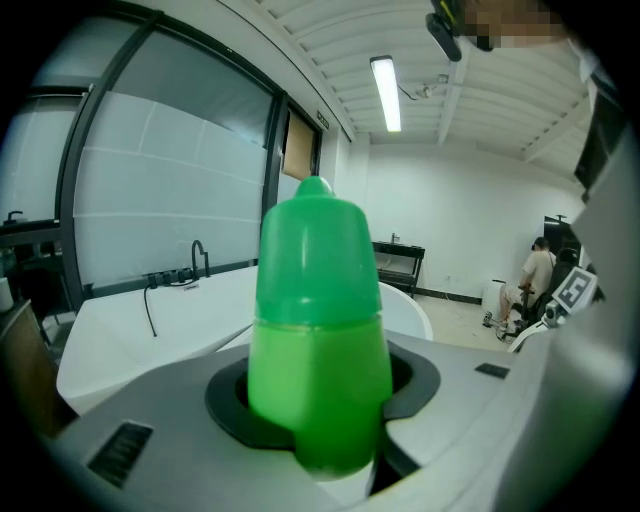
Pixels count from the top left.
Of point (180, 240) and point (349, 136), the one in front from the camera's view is point (180, 240).
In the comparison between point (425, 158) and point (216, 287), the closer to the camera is point (216, 287).
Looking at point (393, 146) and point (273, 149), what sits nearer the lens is point (273, 149).
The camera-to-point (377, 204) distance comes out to 2.47 m.
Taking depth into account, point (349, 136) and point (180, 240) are 2.83 m apart.
